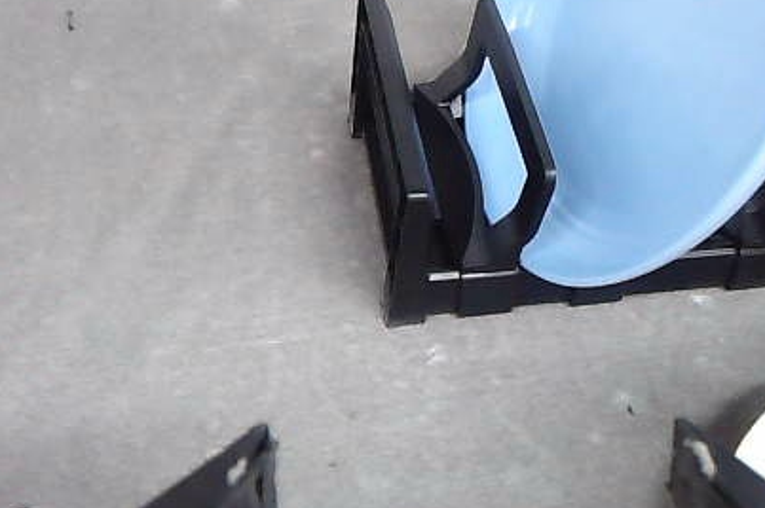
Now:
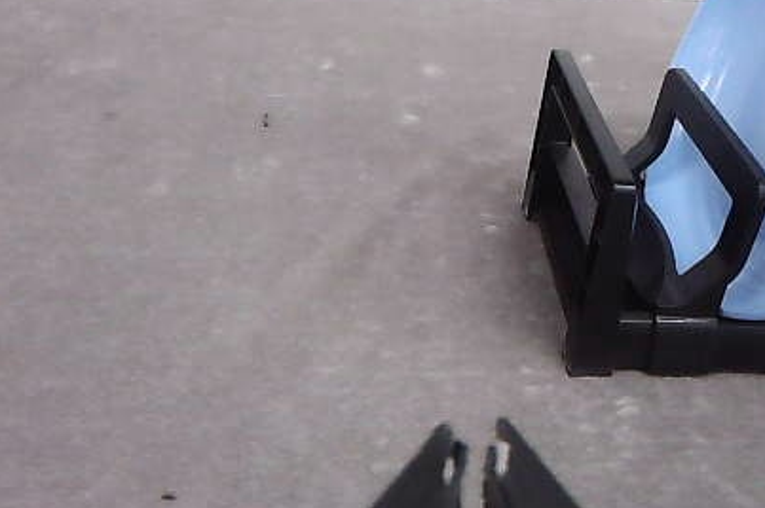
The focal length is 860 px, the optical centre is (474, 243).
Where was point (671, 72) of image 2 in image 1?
[482, 3]
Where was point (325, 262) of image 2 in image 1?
[149, 217]
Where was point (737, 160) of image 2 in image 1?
[529, 133]
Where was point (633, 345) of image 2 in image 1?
[444, 294]
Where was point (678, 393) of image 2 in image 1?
[484, 333]
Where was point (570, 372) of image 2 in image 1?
[388, 324]
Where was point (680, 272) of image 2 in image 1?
[487, 219]
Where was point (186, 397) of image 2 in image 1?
[27, 399]
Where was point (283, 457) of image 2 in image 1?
[125, 453]
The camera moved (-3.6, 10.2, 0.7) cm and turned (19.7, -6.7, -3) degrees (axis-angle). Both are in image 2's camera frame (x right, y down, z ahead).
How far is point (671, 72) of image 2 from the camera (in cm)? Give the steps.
In image 1: (482, 3)
Lens distortion: small
Without the rotation = (482, 3) rotated by (-19.7, 6.7, 3) degrees = (587, 308)
Parallax in y = 308 − 72 = 236 px
Pixels from centre = 308 − 243 = 65 px
Depth = (focal length × move down − pixels from centre × move ahead) / parallax = (860 × 10.2 − 65 × 0.7) / 236 = (8772 − 45.5) / 236 = 8726.5 / 236 = 37.0 cm
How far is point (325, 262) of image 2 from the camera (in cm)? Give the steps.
In image 1: (149, 217)
Lens distortion: small
Without the rotation = (149, 217) rotated by (-19.7, 6.7, 3) degrees = (242, 502)
Parallax in y = 502 − 262 = 240 px
Pixels from centre = 502 − 243 = 259 px
Depth = (focal length × move down − pixels from centre × move ahead) / parallax = (860 × 10.2 − 259 × 0.7) / 240 = (8772 − 181.3) / 240 = 8590.7 / 240 = 35.8 cm
